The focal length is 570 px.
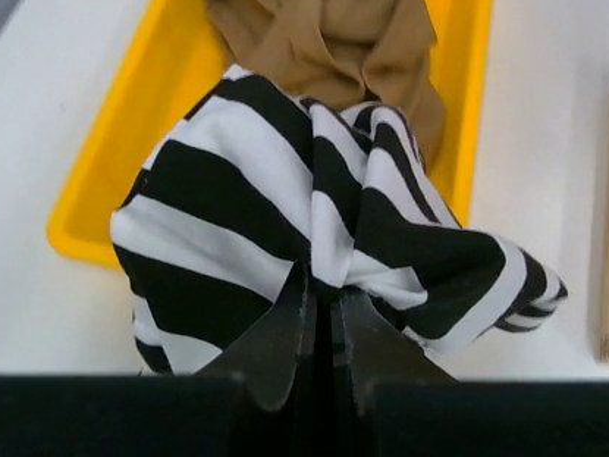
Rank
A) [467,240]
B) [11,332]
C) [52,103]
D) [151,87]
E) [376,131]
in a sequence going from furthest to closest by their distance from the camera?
[52,103], [151,87], [11,332], [376,131], [467,240]

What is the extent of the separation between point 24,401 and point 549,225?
0.432 metres

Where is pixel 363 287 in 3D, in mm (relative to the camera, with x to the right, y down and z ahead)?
(13, 13, 126)

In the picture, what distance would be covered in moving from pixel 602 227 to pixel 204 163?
368 millimetres

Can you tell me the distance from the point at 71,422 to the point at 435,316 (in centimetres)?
10.8

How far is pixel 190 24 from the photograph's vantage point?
44.7 centimetres

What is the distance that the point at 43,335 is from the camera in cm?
37.7

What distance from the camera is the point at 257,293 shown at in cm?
14.5

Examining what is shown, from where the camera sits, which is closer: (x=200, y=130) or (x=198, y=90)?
(x=200, y=130)

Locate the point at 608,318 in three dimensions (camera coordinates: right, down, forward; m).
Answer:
(0.205, 0.060, 0.375)

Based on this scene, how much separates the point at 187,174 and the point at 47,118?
340 mm

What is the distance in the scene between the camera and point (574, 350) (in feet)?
1.254

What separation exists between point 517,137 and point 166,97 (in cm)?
27.6

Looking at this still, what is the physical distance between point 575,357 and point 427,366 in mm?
347

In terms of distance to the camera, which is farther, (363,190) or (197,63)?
(197,63)

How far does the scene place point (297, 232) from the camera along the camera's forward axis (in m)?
0.135

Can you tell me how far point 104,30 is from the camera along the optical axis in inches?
18.60

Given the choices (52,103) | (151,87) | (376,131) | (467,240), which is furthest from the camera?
(52,103)

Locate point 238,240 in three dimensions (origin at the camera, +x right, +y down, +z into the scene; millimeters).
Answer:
(-16, 3, 144)

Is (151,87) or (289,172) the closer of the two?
(289,172)

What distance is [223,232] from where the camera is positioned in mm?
146

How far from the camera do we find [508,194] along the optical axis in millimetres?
426

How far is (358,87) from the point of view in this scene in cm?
39.5
